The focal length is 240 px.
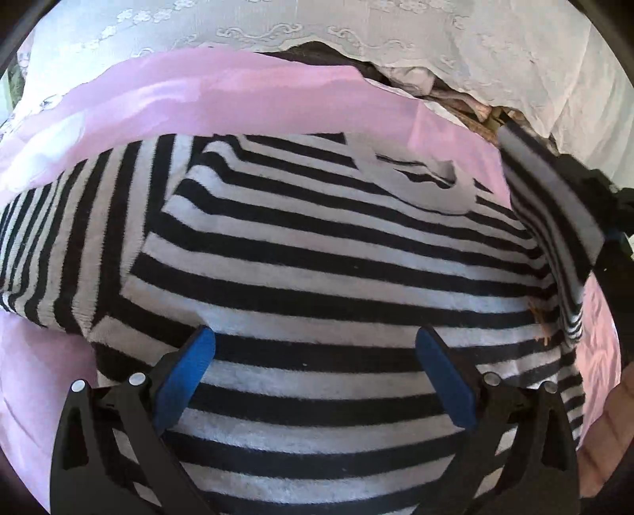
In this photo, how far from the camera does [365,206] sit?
0.595 ft

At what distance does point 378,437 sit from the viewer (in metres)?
0.10

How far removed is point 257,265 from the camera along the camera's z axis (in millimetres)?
132

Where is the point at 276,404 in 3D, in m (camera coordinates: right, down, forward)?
(-0.017, 0.065, 0.096)

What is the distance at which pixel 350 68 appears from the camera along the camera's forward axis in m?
0.30

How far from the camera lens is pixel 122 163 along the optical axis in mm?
125

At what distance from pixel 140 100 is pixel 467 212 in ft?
1.24

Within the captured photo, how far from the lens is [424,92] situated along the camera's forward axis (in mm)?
387

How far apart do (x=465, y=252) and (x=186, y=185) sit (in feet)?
0.72

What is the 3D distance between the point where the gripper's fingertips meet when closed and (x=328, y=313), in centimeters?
1.0

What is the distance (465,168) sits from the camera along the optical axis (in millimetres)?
254

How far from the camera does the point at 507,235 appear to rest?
213mm

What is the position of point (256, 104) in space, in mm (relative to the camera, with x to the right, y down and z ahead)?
(-66, -175, 229)

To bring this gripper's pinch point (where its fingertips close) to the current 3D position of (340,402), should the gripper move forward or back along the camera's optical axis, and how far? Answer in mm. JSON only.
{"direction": "back", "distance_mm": 28}

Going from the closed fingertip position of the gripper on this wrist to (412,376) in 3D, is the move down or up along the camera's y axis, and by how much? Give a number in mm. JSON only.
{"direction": "down", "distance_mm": 29}

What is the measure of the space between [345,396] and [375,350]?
3.0 cm

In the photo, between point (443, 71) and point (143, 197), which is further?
point (443, 71)

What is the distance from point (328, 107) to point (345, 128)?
0.05m

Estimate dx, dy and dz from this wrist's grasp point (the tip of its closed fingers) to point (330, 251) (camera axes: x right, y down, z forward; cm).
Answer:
(1.0, -4.0, 1.9)

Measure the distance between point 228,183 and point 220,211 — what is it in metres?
0.03

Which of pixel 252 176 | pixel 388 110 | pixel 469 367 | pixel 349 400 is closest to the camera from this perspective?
pixel 469 367

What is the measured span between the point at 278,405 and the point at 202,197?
0.12 m

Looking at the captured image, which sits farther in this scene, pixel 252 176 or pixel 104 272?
pixel 252 176

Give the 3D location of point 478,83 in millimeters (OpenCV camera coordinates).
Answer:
(333, -359, 313)

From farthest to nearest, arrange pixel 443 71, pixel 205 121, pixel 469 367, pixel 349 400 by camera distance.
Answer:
1. pixel 443 71
2. pixel 205 121
3. pixel 349 400
4. pixel 469 367

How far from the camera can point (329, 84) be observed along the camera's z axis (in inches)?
11.28

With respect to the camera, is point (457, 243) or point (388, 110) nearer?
point (457, 243)
